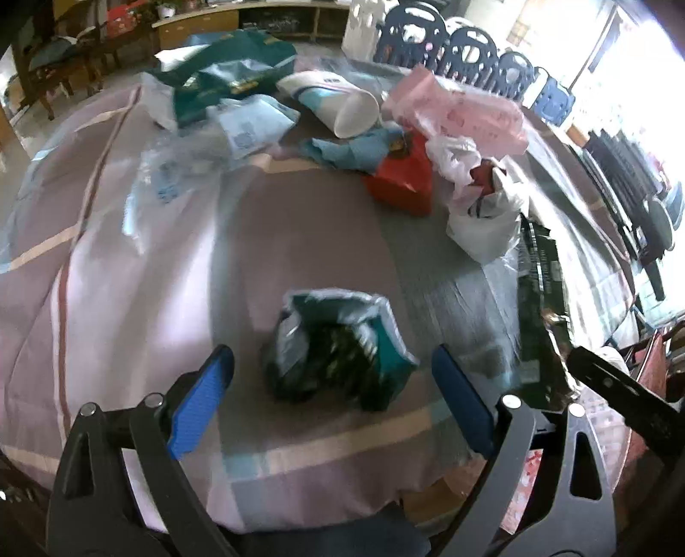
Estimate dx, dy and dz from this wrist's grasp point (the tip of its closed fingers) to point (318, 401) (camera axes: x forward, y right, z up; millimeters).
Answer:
(3, -7, -35)

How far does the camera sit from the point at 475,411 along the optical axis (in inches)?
2.76

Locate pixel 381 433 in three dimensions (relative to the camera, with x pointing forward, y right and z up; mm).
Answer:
(131, 29, -92)

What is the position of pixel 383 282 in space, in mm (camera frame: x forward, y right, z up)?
(173, 34, -5)

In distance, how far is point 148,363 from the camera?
0.12 metres

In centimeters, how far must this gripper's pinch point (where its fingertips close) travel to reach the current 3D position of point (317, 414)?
4.2

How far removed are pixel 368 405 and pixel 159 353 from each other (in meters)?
0.12

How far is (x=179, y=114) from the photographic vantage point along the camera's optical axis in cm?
17.9

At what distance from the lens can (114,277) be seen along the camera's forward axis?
14.2 centimetres

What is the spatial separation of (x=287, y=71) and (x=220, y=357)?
29.9cm

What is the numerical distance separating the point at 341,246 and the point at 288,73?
230 mm

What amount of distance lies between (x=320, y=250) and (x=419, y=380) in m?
0.11

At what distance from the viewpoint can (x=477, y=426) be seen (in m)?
0.07

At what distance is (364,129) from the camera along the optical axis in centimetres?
22.8

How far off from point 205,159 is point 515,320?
27.6 cm

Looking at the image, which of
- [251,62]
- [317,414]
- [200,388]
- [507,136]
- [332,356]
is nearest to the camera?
[200,388]

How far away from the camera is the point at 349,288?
0.17m

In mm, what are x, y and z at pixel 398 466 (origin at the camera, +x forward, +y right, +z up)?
(123, 40, -114)

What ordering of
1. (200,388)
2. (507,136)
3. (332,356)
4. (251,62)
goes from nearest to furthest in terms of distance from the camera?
(200,388), (332,356), (507,136), (251,62)

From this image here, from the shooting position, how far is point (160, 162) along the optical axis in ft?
0.53

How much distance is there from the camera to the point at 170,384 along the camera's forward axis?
0.12 metres

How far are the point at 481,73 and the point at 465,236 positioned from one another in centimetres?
170.1

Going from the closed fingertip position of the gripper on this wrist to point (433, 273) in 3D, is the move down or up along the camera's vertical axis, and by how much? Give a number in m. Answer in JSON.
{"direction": "up", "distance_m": 0.036}

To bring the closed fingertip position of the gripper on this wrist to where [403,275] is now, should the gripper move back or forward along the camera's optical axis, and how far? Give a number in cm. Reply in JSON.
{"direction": "forward", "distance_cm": 4.7}

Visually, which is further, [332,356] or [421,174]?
[421,174]

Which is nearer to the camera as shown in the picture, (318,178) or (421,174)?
(421,174)

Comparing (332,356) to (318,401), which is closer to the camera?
(332,356)
